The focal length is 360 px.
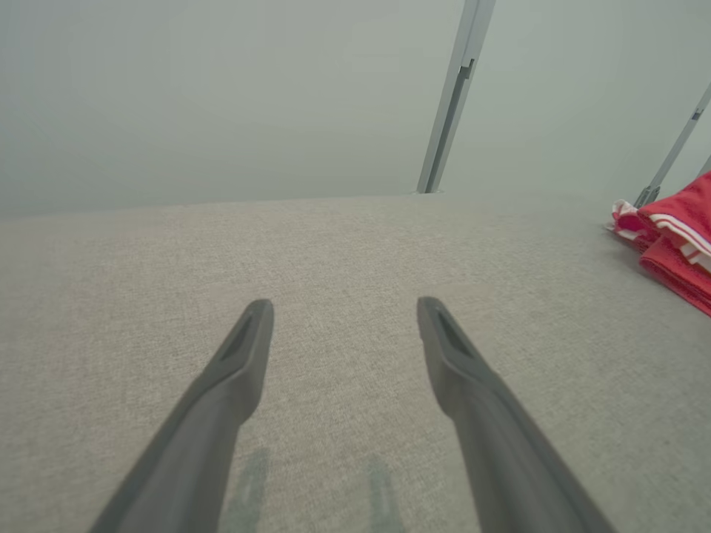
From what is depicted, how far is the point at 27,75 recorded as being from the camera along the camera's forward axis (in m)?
0.403

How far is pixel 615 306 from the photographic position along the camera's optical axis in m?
0.282

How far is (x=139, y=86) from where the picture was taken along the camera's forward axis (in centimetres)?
46.3

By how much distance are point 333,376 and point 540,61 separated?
2.700ft

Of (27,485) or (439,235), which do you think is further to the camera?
(439,235)

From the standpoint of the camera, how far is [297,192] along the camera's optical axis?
65.9 cm

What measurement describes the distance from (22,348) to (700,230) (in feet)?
1.596

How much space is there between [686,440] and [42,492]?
29.2 centimetres

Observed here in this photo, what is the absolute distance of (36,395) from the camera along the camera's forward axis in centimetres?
14.7

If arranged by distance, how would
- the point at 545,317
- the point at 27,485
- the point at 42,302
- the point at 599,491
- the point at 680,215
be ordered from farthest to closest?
the point at 680,215 → the point at 545,317 → the point at 42,302 → the point at 599,491 → the point at 27,485

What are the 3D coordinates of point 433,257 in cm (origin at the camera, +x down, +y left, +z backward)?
(-0.7, -6.0, -28.4)

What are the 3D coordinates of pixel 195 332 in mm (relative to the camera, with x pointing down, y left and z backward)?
(34, 82, -186)

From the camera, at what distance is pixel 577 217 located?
445mm

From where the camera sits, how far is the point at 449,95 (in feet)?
2.251

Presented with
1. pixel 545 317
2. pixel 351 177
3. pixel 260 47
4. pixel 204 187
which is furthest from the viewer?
pixel 351 177

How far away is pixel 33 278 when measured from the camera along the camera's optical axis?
205 mm

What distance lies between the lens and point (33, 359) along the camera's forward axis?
0.160 m

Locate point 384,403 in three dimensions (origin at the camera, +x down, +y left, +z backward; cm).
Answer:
(6.3, -1.3, -16.9)

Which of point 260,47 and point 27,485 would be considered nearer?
point 27,485

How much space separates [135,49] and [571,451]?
0.586 meters

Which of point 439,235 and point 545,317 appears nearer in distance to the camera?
point 545,317

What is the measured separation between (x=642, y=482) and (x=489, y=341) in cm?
9.2

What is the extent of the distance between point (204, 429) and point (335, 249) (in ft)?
0.693
